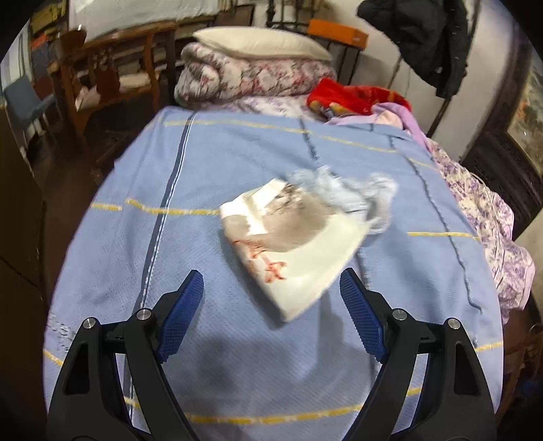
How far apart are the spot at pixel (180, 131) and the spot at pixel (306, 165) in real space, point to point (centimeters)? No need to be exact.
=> Around 17 cm, point to point.
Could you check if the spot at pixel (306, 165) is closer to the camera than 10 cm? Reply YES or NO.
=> NO
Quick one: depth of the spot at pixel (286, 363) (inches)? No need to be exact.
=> Looks like 4 in.
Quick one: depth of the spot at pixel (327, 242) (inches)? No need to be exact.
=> 5 in, roughly.
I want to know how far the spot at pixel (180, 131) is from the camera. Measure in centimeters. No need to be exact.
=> The depth is 24 cm.
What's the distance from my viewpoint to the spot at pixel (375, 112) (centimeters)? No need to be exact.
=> Depth: 54 cm.
